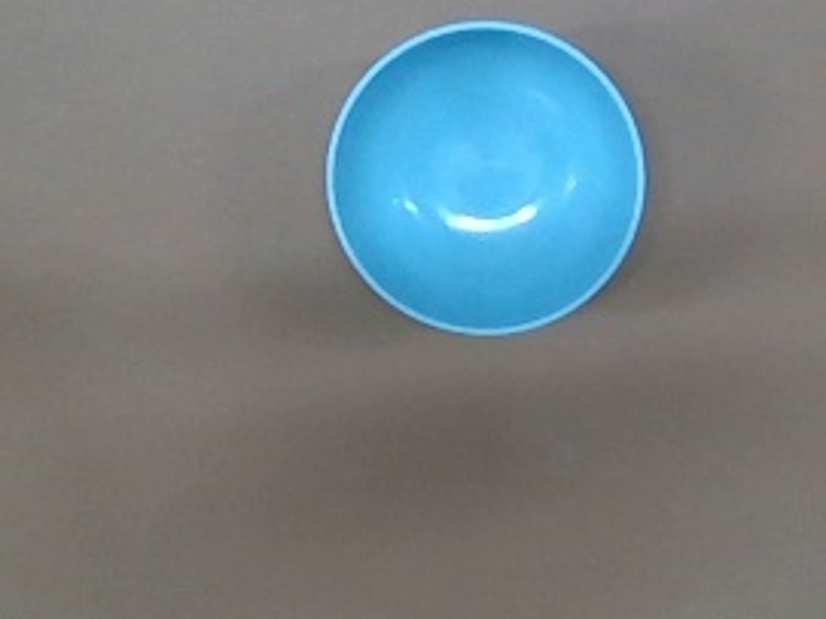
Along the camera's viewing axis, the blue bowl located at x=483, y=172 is 54 centimeters out.
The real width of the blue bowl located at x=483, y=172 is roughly 14 centimeters.
